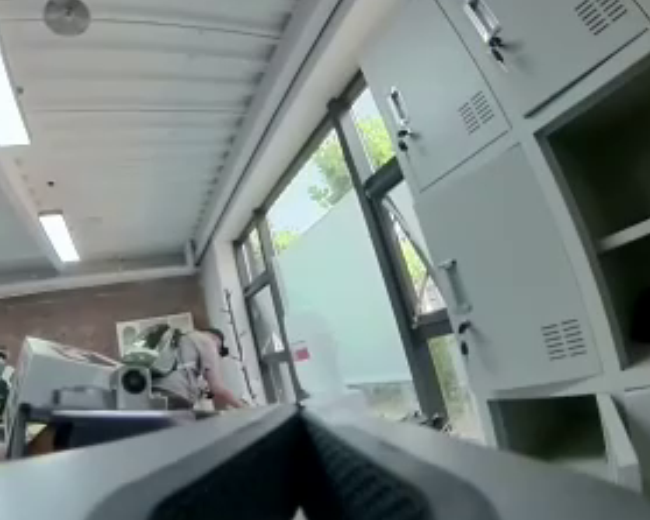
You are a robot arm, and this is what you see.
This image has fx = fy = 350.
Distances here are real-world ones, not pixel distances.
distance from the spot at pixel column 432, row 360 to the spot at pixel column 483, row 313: 1.5 m
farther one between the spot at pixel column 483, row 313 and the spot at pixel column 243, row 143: the spot at pixel column 243, row 143
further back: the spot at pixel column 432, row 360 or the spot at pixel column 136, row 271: the spot at pixel column 136, row 271
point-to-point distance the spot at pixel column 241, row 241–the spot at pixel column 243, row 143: 1.8 m
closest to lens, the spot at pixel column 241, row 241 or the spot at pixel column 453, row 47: the spot at pixel column 453, row 47
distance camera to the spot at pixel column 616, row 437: 0.4 m
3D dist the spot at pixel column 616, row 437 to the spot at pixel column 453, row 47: 0.7 m
